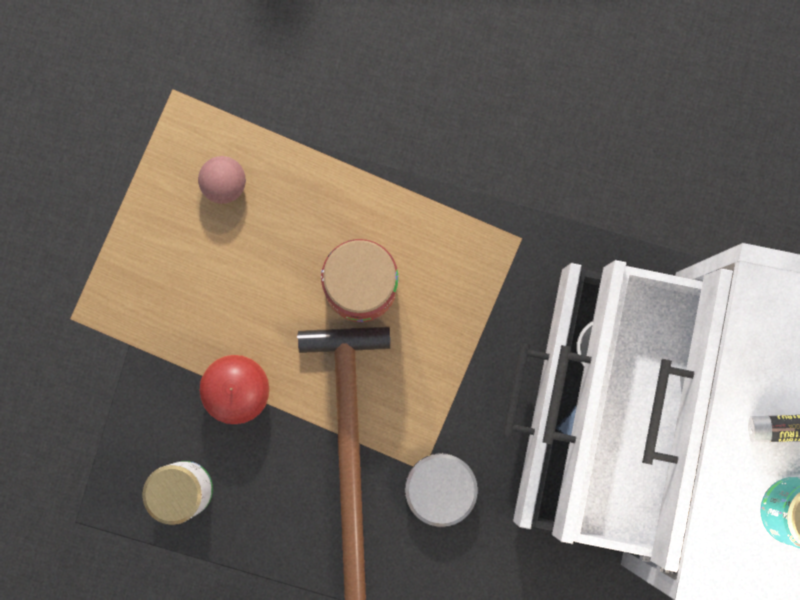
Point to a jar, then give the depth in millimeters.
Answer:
[360,280], 1669 millimeters

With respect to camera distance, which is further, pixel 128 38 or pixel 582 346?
pixel 128 38

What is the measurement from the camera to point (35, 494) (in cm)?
247.8

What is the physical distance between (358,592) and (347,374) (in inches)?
10.11

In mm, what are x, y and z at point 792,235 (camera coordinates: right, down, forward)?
(664, -109, 2528)

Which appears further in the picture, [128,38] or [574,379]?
[128,38]

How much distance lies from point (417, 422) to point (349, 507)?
131mm

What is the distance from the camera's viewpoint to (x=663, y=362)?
1534 millimetres

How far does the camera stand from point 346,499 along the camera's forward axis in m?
1.77

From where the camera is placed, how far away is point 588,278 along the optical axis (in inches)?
68.56

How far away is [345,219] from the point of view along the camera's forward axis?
1.81 m

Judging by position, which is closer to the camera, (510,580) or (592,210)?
(510,580)

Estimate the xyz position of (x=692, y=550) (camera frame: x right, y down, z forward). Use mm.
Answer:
(287, 246, 1465)

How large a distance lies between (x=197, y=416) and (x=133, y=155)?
0.85 m

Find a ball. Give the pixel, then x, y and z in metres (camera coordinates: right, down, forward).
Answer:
(221, 179), at (-0.210, -0.142, 1.759)

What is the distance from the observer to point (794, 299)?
1.48 meters

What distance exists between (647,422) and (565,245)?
258 millimetres

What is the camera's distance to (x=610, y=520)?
5.479 ft

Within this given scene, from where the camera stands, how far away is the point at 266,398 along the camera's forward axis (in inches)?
68.94
